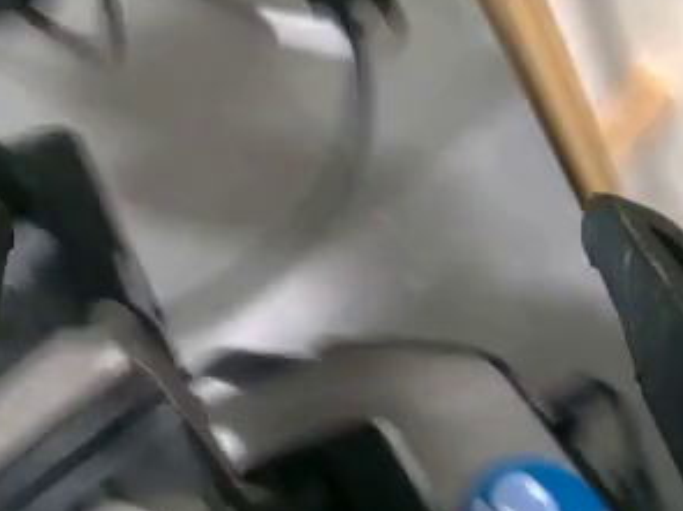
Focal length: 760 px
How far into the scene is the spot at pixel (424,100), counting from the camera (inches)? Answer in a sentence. I'd say 34.2 inches.
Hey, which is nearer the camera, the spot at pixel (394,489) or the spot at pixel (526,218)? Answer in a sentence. The spot at pixel (394,489) is closest.
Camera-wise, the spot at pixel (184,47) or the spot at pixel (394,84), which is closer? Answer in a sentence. It's the spot at pixel (184,47).
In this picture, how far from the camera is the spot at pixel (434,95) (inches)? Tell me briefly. Roughly 34.2 inches.
